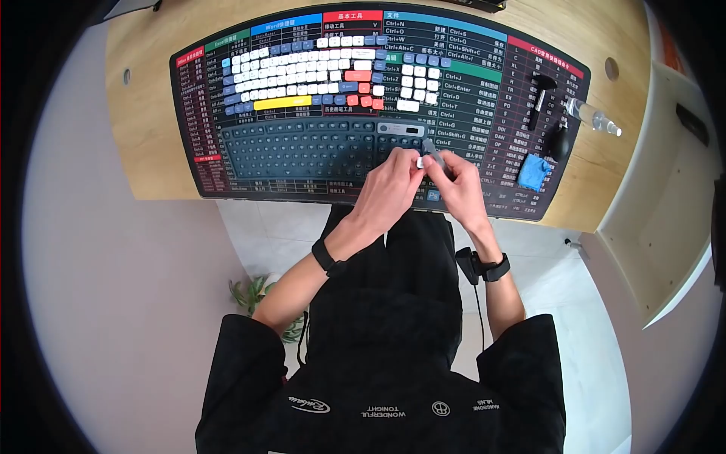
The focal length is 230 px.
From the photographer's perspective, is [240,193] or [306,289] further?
[240,193]

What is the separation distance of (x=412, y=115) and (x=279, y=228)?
1.494 m

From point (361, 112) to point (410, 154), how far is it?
13.3cm

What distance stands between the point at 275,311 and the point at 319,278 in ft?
0.299

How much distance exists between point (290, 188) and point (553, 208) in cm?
62.2

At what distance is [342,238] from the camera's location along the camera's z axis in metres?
0.330

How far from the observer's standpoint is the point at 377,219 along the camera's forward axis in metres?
0.319

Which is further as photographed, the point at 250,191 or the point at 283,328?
the point at 250,191

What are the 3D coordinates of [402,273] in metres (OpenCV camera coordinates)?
(0.057, 0.089, 0.512)

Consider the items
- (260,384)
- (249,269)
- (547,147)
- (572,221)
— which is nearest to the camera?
(260,384)

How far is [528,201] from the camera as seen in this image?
1.460 feet

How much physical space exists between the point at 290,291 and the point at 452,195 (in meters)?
0.279

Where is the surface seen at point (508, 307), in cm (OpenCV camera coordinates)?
(22.5, 12.6, 33.4)

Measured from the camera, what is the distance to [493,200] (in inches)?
18.05

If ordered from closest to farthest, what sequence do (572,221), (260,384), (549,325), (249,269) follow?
(260,384) < (549,325) < (572,221) < (249,269)

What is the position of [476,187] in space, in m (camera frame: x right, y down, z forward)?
(0.141, -0.066, 0.305)

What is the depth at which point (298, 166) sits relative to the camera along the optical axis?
0.422m

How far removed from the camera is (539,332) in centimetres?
27.2

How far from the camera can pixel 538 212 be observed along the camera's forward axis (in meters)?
0.460

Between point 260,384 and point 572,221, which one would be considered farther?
point 572,221

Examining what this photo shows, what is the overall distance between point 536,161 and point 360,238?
1.254ft

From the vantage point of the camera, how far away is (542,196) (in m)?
0.429

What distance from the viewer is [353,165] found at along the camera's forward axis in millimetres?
416
